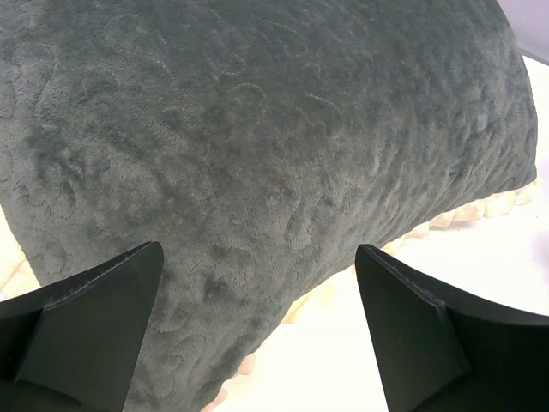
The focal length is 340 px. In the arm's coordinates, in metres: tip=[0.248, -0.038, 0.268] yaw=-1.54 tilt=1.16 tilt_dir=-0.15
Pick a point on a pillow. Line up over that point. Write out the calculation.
Pillow: pixel (263, 137)
Spot straight below the gripper: (216, 263)
Gap right in the image ≈ 0.022 m
Gap up in the image ≈ 0.081 m
Image right, in the arm's axes = (cos(yaw), sin(yaw)) = (cos(-1.54), sin(-1.54)) = (0.031, -1.000)
Image up, in the arm's axes = (-sin(yaw), cos(yaw)) = (1.000, 0.031)
Move = gap right × image right + gap up × image up = 0.022 × (0.031, -1.000) + 0.081 × (1.000, 0.031) = (0.082, -0.019) m
Target = tip + move = (0.248, -0.038) + (0.082, -0.019) = (0.330, -0.057) m
Length of the move = √(0.082² + (-0.019)²) = 0.084 m
Already lined up (within 0.02 m)? 0.084 ≥ 0.02, so no
